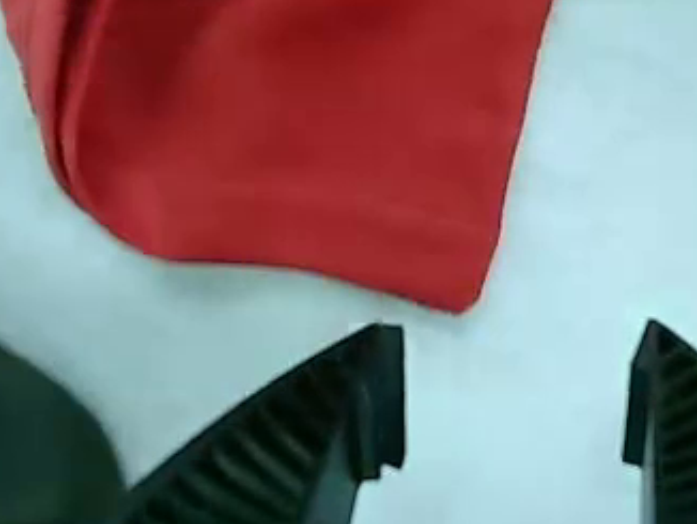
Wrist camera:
- What is the direct line distance between point x=623, y=356 and point x=467, y=170?
1) 22 mm
2) 48 mm
- 2)
- Is point x=107, y=71 more distant from the camera than 300 mm?
1) No
2) Yes
- 1)
- Find the depth of point x=150, y=28.
1) 115 mm
2) 180 mm
- 2)
- How far does point x=276, y=430 lie from the point of view of this shot?
1) 110 mm
2) 209 mm
- 1)
- how far between point x=561, y=5 and point x=107, y=71
1) 149 mm
2) 83 mm
3) 46 mm
4) 269 mm
- 2)
- If I'm looking through this camera, how far away is point x=467, y=170?
1) 287 mm
2) 737 mm
3) 460 mm
4) 179 mm
- 4)
